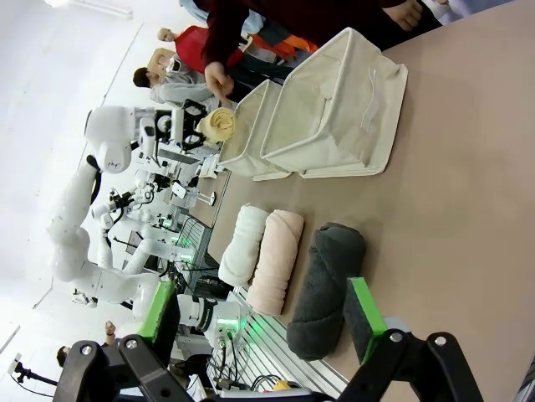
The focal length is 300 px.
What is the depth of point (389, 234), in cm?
41.6
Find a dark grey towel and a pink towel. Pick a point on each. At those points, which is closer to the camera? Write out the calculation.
Dark grey towel: pixel (337, 250), depth: about 41.8 cm
Pink towel: pixel (266, 293), depth: about 58.7 cm
Compare the depths: 41.8 < 58.7
Closer to the camera: dark grey towel
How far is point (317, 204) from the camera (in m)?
0.620
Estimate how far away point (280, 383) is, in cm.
66.7
